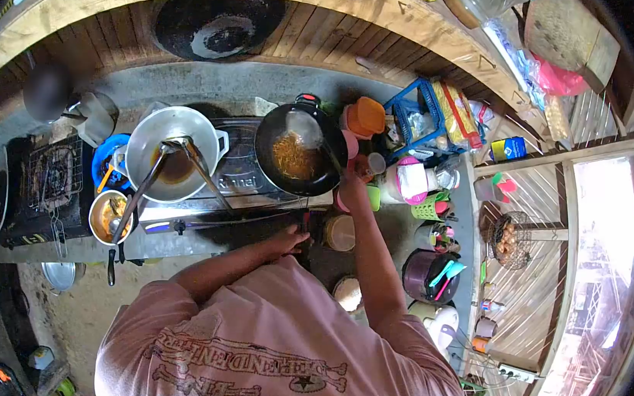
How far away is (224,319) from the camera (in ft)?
0.782

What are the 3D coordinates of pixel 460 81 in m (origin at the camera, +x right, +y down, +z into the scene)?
(0.556, -0.454, 0.701)

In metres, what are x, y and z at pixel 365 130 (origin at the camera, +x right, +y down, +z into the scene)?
(0.204, -0.286, 0.957)

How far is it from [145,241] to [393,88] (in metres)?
1.172

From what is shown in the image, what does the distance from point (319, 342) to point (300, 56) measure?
774 millimetres

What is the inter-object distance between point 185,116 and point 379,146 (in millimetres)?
880

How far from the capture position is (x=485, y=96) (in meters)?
0.964

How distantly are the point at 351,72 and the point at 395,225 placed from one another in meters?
0.765

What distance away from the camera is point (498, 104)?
2.666ft

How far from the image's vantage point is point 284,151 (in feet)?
2.622

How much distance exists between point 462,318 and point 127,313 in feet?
4.711

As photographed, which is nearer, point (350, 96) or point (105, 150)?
point (105, 150)

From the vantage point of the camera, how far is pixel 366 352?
25.2 cm

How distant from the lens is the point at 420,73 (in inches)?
30.21

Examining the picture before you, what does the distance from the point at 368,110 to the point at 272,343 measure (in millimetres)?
899

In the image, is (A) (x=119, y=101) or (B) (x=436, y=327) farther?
(B) (x=436, y=327)

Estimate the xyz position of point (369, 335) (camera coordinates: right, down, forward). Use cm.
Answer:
(8.0, 19.8, 29.6)

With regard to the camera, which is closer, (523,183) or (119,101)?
(119,101)

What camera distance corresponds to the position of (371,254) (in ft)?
1.698

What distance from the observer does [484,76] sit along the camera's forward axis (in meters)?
0.301

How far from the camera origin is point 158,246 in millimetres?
718
